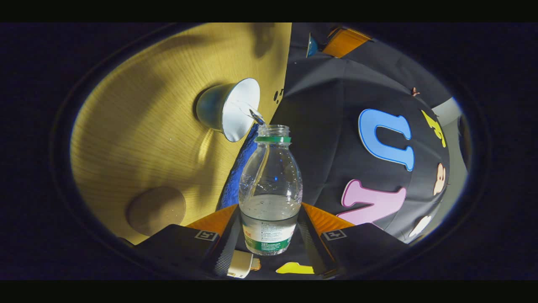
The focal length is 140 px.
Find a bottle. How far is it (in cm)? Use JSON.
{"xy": [271, 180], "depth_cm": 11.1}
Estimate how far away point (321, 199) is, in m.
0.508
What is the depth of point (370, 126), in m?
0.525
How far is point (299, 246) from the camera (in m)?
0.431
